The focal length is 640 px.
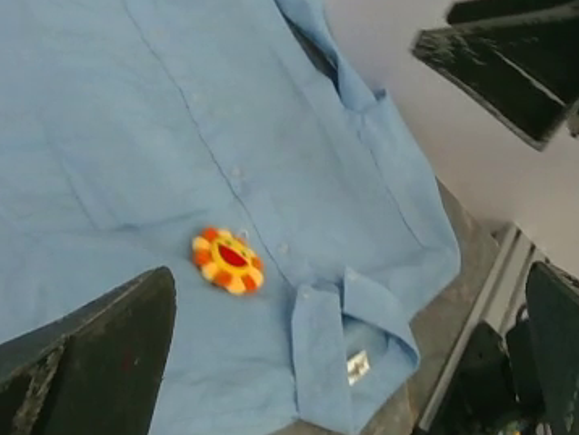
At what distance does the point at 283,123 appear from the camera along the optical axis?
686 millimetres

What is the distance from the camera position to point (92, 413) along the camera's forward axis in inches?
4.24

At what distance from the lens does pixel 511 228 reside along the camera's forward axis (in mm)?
851

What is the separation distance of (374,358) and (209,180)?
22.4 cm

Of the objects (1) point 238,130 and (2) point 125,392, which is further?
(1) point 238,130

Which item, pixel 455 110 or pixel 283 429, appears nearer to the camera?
pixel 283 429

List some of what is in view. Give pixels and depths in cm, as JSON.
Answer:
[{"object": "shirt", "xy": [73, 54], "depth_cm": 58.6}]

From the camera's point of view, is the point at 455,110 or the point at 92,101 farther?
the point at 455,110

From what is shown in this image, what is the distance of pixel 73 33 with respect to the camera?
597 mm

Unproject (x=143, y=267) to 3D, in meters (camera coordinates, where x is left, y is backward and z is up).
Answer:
(0.114, -0.515, -0.039)

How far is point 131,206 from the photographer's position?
21.20 inches

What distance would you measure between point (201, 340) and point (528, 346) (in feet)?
0.933

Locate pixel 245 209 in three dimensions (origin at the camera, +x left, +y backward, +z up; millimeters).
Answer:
(41, -603, 8)

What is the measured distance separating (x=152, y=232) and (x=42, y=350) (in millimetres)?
445

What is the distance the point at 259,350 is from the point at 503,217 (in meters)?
0.473

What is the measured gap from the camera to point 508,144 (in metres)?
0.800

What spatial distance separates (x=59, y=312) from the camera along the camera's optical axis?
46.4 centimetres

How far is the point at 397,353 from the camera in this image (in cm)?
59.6
